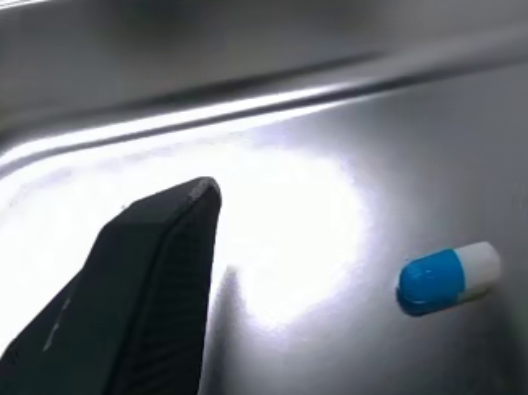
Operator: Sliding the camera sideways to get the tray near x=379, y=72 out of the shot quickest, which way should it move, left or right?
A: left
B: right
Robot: A
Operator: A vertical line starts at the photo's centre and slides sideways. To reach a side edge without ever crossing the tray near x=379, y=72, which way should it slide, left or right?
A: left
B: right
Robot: A
